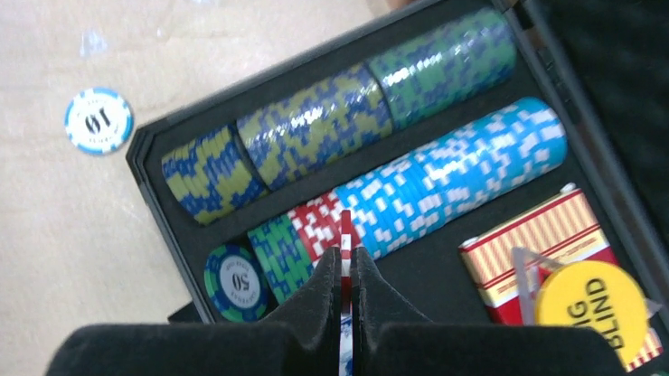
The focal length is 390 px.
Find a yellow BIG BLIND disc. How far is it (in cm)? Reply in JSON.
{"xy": [589, 296], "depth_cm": 17.0}
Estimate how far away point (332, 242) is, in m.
0.174
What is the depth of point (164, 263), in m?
0.237
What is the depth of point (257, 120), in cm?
17.9
